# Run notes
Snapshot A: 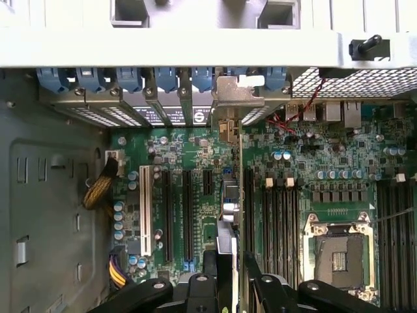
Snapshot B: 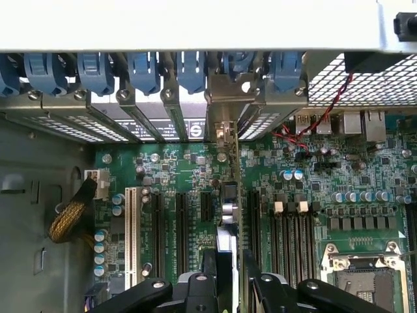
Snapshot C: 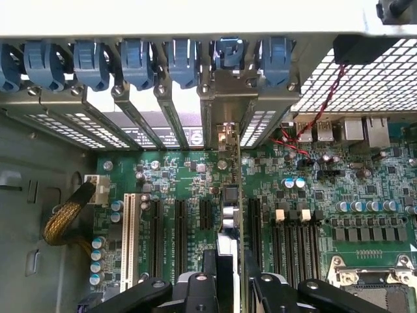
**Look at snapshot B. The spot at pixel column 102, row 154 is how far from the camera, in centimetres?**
22.5 centimetres

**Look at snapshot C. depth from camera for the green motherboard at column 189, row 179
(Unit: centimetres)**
22.5 centimetres

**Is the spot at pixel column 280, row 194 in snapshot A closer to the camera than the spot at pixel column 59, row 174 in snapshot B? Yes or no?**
no

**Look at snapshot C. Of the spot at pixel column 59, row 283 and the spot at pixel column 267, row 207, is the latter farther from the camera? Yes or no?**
yes

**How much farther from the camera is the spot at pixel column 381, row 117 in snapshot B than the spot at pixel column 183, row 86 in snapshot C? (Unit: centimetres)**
8.8 centimetres

